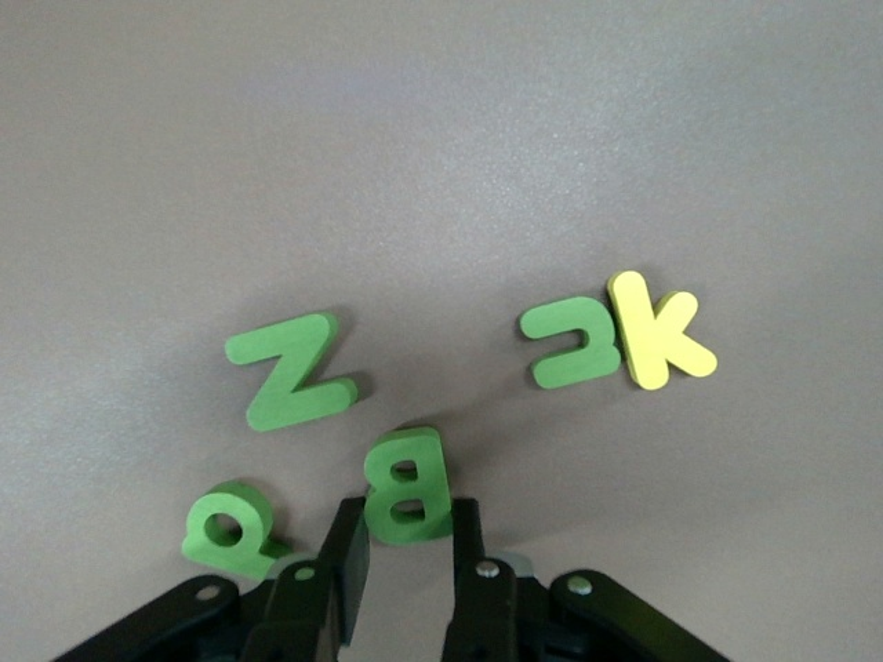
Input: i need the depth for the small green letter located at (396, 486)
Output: Depth: 150 millimetres.
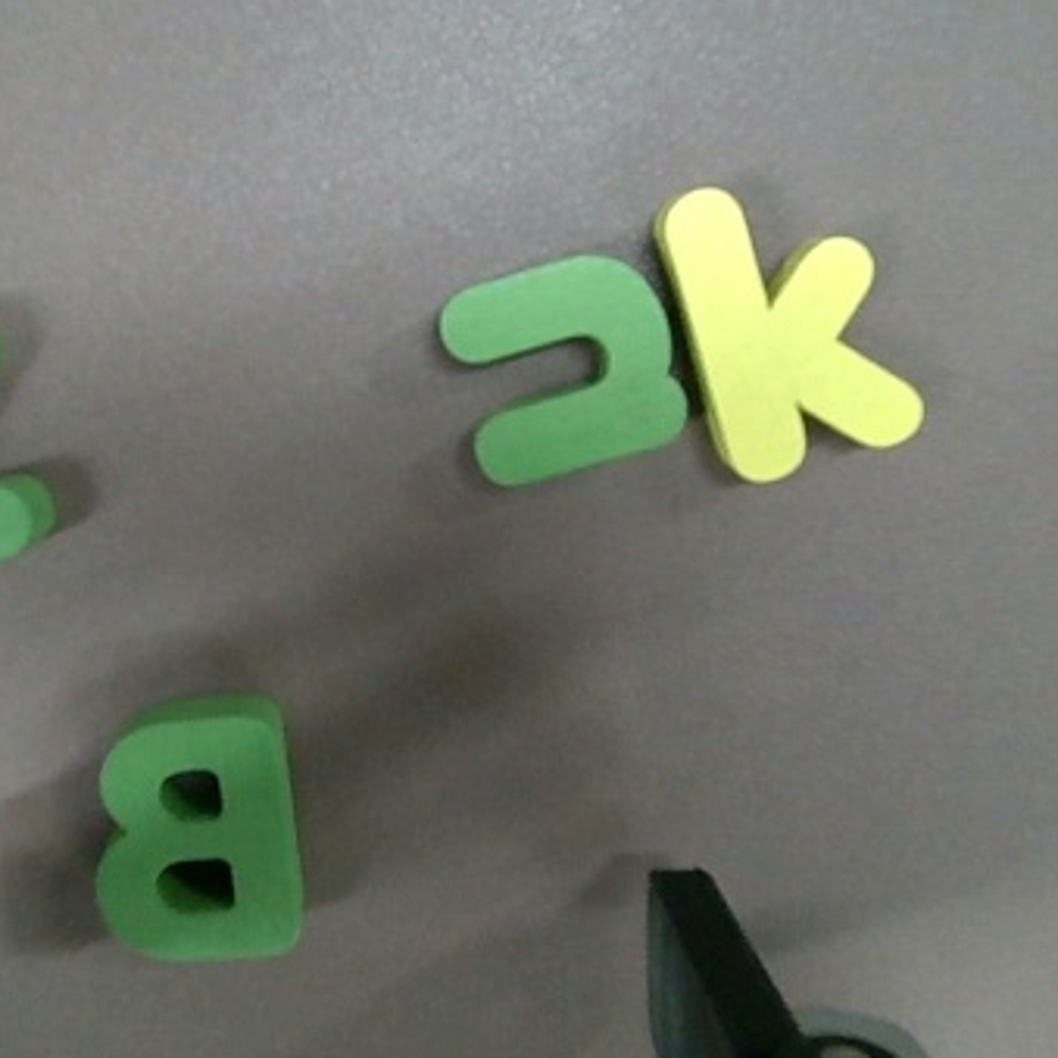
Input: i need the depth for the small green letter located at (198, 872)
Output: Depth: 152 millimetres.
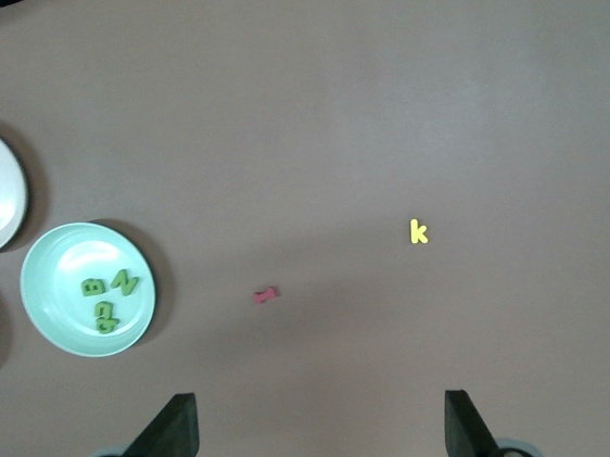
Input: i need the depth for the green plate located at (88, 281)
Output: Depth: 611 millimetres.
